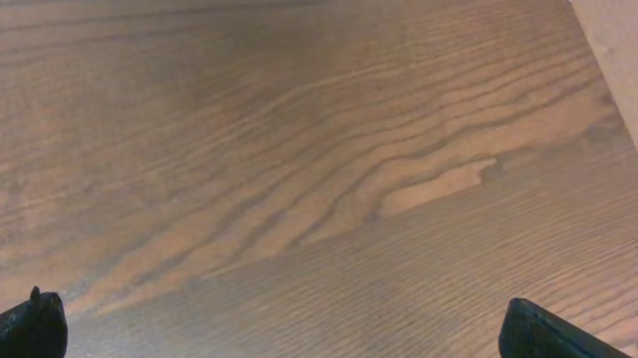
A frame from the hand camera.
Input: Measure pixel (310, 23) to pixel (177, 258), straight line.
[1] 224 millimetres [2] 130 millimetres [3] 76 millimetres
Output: 1
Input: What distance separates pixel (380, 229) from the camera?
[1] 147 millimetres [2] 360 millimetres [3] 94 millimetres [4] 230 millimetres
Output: 2
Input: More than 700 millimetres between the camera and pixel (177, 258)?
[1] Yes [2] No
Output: 2
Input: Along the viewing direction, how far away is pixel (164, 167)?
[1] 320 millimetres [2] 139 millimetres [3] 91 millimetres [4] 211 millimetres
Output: 1
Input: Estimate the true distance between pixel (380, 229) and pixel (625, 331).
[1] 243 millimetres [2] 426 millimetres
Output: 1
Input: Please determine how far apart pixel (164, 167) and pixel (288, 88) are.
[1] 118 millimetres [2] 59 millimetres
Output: 1
